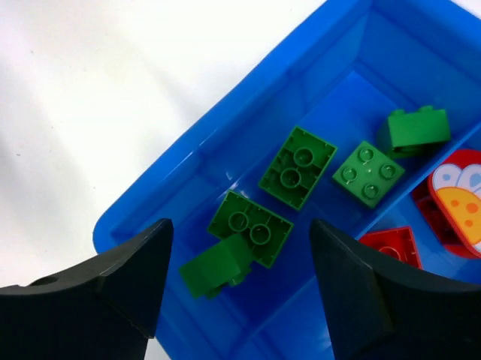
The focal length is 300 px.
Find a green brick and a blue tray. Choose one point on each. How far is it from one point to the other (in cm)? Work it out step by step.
Green brick: at (299, 164), depth ~ 18.9 cm
Blue tray: at (364, 59), depth ~ 19.5 cm
Difference across the image ~ 8.3 cm
Depth difference = 19.5 - 18.9 = 0.6 cm
Total distance = sqrt(difference across the image**2 + depth difference**2) = sqrt(8.3**2 + 0.6**2) = 8.3 cm
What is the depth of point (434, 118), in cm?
17.0
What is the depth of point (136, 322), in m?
0.099
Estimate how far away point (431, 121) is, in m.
0.170
